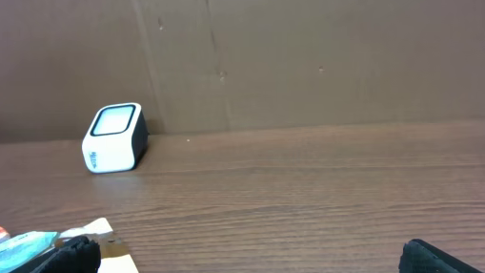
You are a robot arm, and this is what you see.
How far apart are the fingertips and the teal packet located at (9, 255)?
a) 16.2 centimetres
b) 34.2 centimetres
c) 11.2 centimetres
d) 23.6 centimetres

b

